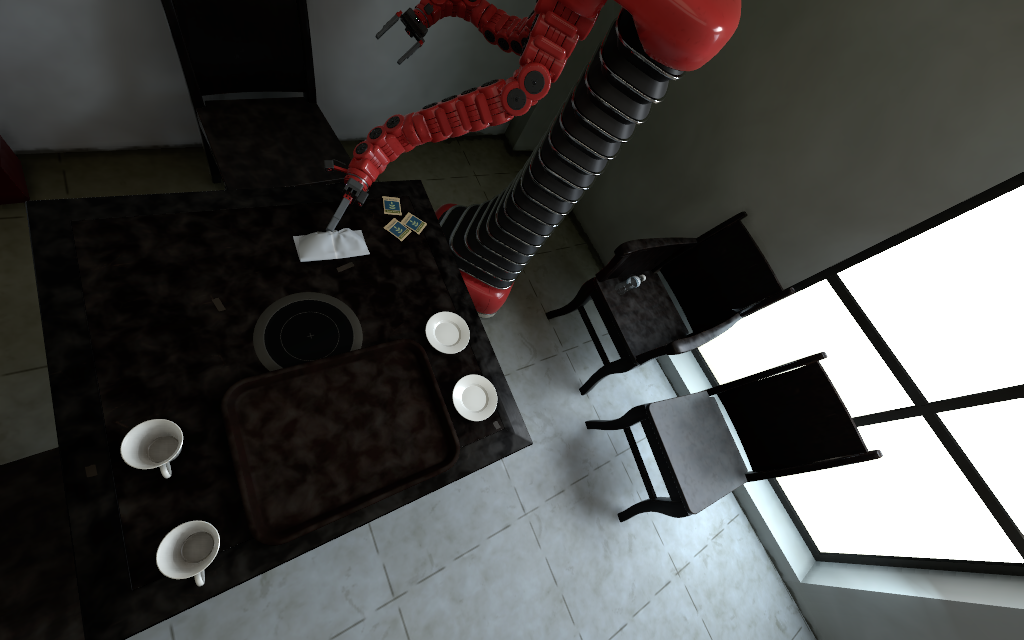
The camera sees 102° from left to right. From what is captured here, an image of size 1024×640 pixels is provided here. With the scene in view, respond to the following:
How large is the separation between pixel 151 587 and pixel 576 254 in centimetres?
232.4

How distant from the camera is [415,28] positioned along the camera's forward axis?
136.1 cm

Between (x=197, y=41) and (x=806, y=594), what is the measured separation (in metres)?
3.545

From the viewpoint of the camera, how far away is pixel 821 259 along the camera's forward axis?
1686 mm

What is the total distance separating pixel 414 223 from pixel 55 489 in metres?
1.059

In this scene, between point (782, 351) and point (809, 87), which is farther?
point (782, 351)

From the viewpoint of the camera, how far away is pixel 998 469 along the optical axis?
5.218 ft

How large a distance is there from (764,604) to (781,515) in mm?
456

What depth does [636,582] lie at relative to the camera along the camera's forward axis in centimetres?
189.4

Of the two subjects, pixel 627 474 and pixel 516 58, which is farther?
pixel 516 58

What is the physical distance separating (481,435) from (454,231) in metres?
1.054

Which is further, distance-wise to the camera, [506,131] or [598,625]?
[506,131]

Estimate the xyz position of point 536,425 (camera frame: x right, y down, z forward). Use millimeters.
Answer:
(119, 513, 2011)

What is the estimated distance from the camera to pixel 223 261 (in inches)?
39.50

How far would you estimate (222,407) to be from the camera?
0.863 meters

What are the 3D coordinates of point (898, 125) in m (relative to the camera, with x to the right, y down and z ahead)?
(1.310, -0.659, 1.402)

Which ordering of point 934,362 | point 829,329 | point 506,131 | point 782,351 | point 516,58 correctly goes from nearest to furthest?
point 934,362 < point 829,329 < point 782,351 < point 516,58 < point 506,131

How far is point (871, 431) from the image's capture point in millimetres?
1896

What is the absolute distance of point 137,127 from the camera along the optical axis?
5.553 feet

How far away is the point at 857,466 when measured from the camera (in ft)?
6.501

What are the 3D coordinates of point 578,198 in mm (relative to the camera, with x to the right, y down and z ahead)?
(231, -421, 1435)

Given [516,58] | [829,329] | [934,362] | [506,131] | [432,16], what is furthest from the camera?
[506,131]

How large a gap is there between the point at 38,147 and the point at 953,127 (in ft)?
10.597
